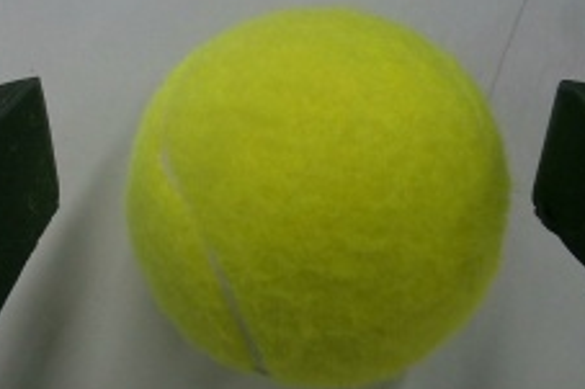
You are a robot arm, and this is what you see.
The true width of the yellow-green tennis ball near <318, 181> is 5.8 centimetres.
